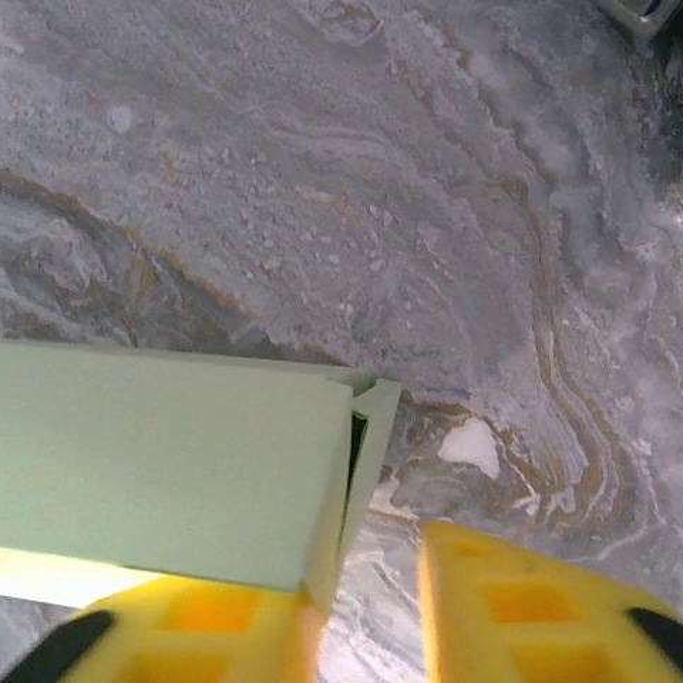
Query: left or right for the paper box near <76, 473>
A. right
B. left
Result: B. left
